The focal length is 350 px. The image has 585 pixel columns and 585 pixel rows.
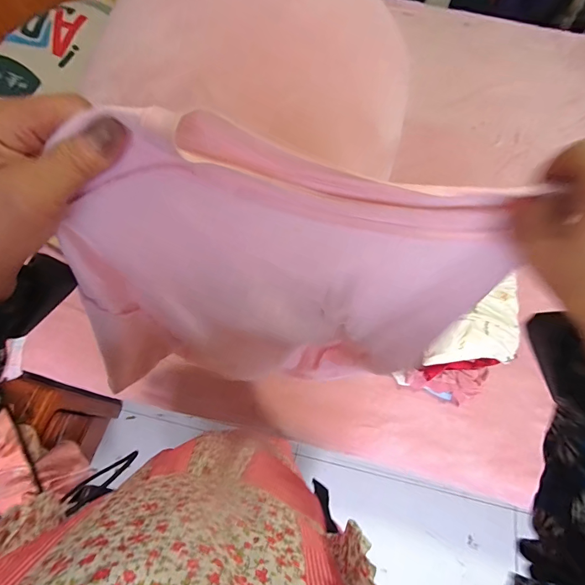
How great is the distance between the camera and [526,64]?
145.2 centimetres

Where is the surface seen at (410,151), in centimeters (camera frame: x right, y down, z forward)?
(34.1, -41.0, 104.0)

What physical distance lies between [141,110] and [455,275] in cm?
25.0

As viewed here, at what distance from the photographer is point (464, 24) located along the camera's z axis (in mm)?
1501

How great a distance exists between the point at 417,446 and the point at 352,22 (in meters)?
0.91

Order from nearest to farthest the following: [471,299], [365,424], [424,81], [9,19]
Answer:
[471,299] < [365,424] < [9,19] < [424,81]

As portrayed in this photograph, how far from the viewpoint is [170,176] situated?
8.06 inches

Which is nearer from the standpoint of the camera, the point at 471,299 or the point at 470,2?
the point at 471,299

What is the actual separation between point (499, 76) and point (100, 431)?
1.94 metres

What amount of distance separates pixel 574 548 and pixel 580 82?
1779mm

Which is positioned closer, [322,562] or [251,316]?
[322,562]

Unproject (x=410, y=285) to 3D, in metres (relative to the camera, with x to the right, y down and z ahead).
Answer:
(0.101, -0.006, 0.306)

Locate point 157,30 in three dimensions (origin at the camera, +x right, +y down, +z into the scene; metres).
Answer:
(-0.228, -0.440, 0.586)

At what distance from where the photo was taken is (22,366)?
81.4 cm

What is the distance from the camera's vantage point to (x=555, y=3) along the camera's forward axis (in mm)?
1731

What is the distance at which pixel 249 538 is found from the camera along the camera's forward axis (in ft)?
0.78

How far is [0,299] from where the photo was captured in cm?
21.6

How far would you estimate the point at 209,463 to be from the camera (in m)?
0.43

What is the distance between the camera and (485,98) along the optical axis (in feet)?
4.45

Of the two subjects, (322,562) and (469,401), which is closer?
(322,562)

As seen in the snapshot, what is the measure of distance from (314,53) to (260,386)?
67.5 cm

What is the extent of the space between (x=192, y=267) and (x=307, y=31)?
585mm

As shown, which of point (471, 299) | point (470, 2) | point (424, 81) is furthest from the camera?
point (470, 2)
